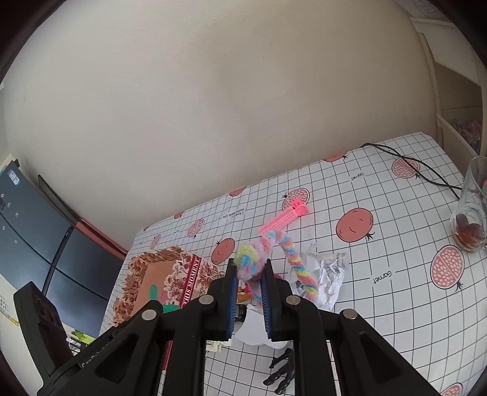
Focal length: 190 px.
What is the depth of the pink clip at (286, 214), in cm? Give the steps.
True size ≈ 10.4 cm
Edge pixels: (259, 231), (304, 204)
Size in pixels = √((304 - 259)² + (231 - 204)²) = 52 px
Distance = focal length × true size / size in pixels = 190 × 10.4 / 52 = 38.0 cm
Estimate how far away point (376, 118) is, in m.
0.344
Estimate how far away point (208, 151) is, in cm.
54.0
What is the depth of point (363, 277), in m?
0.222
